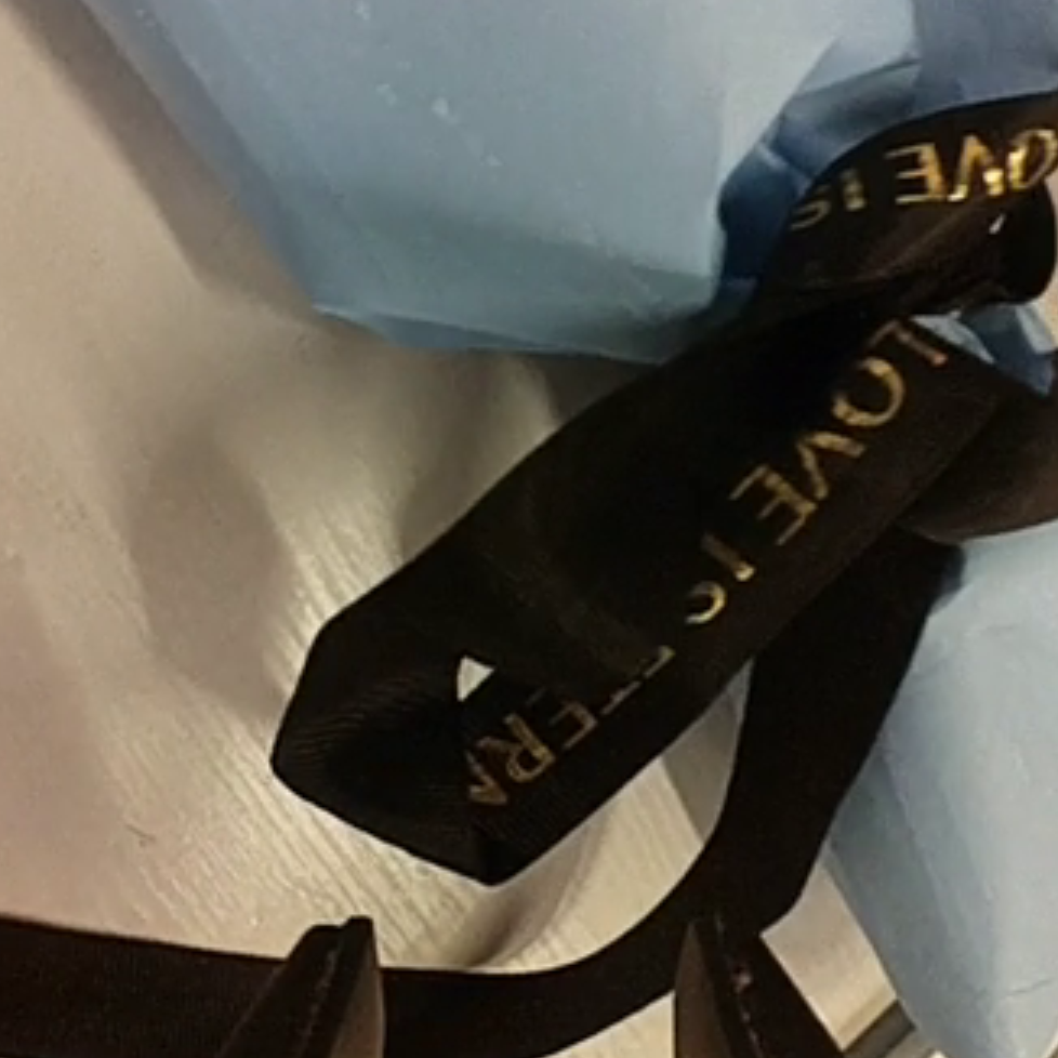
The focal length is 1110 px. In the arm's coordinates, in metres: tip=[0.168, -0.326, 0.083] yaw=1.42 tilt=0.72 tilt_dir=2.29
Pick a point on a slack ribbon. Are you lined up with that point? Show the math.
Slack ribbon: pixel (702, 524)
Going straight down, the gripper lands at: (382, 842)
Error right in the picture ~ 0.032 m
Error up in the picture ~ 0.040 m
Picture right, in the arm's axes = (cos(yaw), sin(yaw)) = (cos(1.42), sin(1.42)) = (0.150, 0.989)
Picture up, in the arm's axes = (-sin(yaw), cos(yaw)) = (-0.989, 0.150)
Move = error right * picture right + error up * picture up = 0.032 * (0.150, 0.989) + 0.040 * (-0.989, 0.150) = (-0.035, 0.038) m
Goal = tip + move = (0.168, -0.326) + (-0.035, 0.038) = (0.133, -0.288) m
Length of the move = sqrt((-0.035)**2 + 0.038**2) = 0.052 m
Lined up (within 0.02 m)? 0.052 >= 0.02, so no
